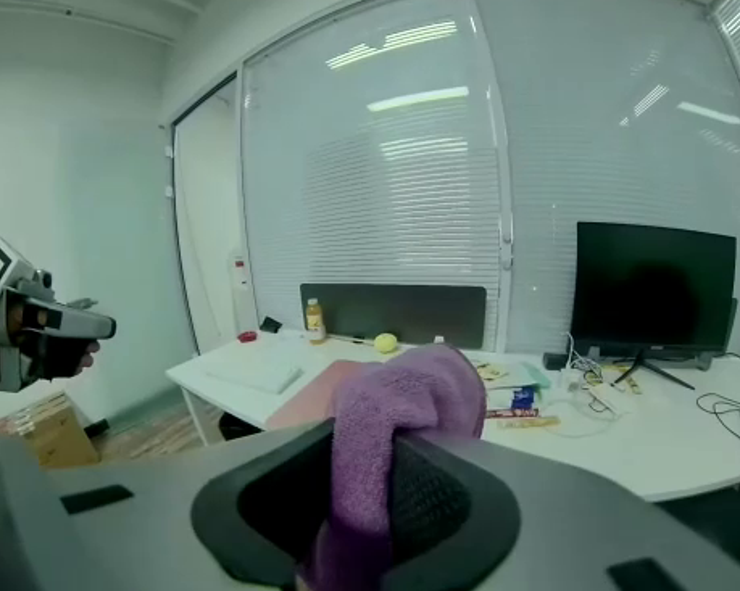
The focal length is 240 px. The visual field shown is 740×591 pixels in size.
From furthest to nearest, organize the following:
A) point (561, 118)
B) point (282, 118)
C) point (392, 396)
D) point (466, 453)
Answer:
point (282, 118), point (561, 118), point (392, 396), point (466, 453)

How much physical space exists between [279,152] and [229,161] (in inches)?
29.65

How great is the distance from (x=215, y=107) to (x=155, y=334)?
1.76 meters

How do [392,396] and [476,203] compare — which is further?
[476,203]

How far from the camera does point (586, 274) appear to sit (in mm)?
563

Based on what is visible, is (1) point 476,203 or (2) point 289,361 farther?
(2) point 289,361

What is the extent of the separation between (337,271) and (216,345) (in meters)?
1.95

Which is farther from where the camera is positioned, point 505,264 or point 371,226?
point 371,226

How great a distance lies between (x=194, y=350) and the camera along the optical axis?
70.63 inches

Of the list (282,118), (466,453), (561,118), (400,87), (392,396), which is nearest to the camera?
(466,453)

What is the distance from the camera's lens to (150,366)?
1475 millimetres

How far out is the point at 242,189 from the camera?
3.918ft

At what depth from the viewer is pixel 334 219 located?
101.8cm

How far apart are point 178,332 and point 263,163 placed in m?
1.53

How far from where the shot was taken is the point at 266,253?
1.21 meters

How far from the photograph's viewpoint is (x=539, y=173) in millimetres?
679

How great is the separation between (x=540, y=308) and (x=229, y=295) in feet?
8.50

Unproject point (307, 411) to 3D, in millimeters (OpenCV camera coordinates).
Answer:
(-161, 297, 575)

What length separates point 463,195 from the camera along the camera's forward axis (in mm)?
799

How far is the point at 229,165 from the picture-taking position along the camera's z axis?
150.3 cm

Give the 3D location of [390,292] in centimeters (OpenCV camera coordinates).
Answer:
(8.1, -1.3, 93.6)

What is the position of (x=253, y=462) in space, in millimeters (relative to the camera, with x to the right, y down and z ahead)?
(-36, 51, 61)

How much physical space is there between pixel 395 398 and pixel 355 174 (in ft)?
3.29
